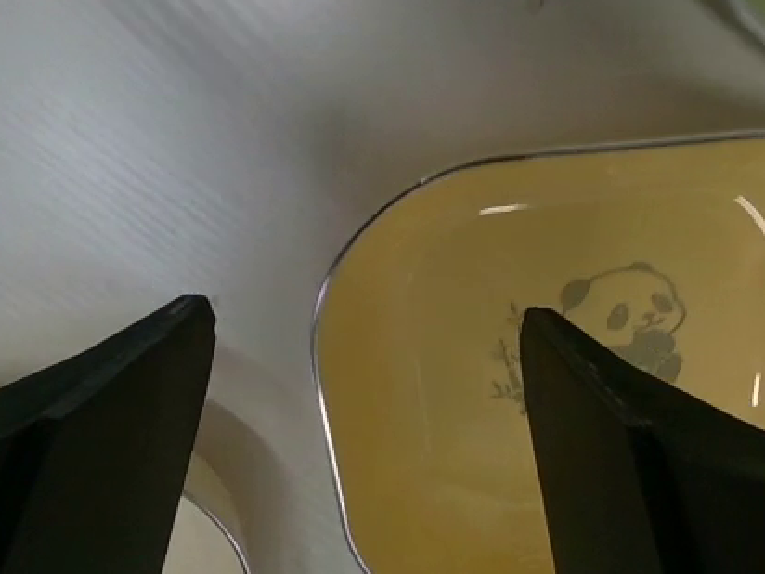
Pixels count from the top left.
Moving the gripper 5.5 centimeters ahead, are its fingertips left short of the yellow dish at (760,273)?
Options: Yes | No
No

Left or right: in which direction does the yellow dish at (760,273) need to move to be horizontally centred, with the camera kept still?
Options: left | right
left

